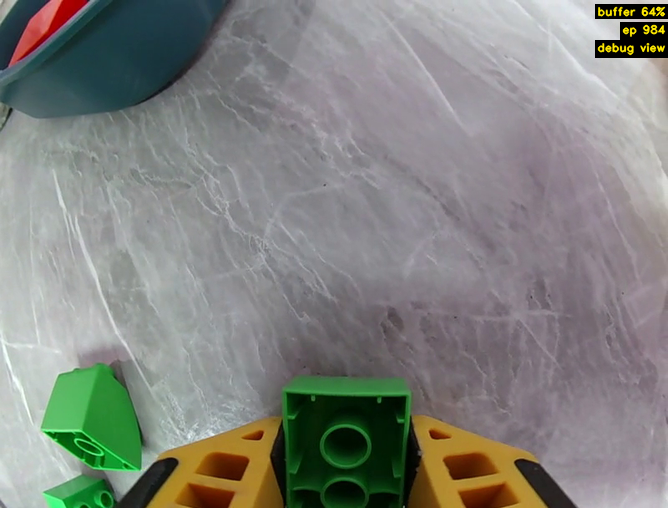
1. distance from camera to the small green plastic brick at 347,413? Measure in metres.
Approximately 0.080 metres.
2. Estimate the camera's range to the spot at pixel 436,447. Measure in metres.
About 0.071 metres.
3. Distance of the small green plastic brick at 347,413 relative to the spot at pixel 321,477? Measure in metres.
Around 0.019 metres, point to point.
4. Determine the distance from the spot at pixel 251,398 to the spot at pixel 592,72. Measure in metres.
That's roughly 0.195 metres.
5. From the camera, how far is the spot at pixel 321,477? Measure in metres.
0.076 metres, roughly.
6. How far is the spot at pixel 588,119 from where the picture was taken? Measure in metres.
The spot at pixel 588,119 sits about 0.108 metres away.
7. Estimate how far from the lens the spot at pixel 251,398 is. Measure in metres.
It's 0.104 metres away.
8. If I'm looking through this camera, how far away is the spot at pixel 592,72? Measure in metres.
Approximately 0.110 metres.
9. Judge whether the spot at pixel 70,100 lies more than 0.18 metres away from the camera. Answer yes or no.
No.
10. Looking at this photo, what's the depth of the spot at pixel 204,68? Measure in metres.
It's about 0.124 metres away.
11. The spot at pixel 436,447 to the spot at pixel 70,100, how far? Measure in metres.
Somewhere around 0.173 metres.
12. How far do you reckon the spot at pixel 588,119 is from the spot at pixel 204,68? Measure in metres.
Close to 0.161 metres.
